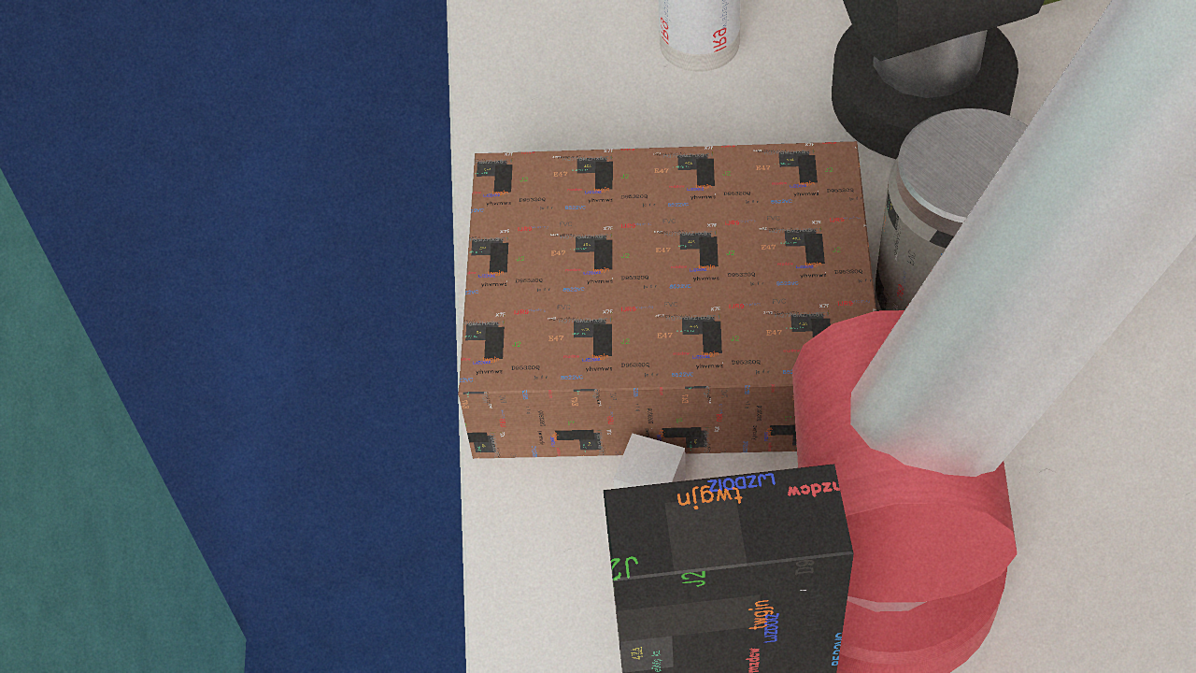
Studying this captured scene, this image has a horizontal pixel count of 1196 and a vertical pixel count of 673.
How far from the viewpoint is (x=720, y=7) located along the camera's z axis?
38.67 inches

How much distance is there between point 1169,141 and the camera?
0.509 metres

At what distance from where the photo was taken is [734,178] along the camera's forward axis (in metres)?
0.888

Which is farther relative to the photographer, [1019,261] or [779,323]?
[779,323]

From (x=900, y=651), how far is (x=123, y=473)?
890mm

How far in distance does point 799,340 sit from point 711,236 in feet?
0.260

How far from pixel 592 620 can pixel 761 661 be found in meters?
0.158

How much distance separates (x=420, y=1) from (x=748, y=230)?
1673 mm

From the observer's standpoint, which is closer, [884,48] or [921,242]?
[921,242]

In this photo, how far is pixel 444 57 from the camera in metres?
2.375

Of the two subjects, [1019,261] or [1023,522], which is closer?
[1019,261]

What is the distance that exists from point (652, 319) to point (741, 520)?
0.240m

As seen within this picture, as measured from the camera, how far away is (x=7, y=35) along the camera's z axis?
8.049 feet

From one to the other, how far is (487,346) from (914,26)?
11.19 inches

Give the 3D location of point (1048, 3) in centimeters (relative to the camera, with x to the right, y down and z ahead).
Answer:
(28.2, -20.8, 103.9)

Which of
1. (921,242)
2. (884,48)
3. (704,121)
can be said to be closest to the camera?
(921,242)

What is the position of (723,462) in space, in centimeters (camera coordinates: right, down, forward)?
(6.5, 6.5, 85.8)

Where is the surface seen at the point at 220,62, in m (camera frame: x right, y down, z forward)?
(-0.545, -0.395, 2.395)

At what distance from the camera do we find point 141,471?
1.507 meters

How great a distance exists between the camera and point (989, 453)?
65.5 cm

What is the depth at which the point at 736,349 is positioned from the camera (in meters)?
0.823

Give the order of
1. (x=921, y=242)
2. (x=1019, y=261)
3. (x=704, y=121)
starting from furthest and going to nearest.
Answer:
(x=704, y=121) → (x=921, y=242) → (x=1019, y=261)

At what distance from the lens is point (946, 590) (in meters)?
0.716
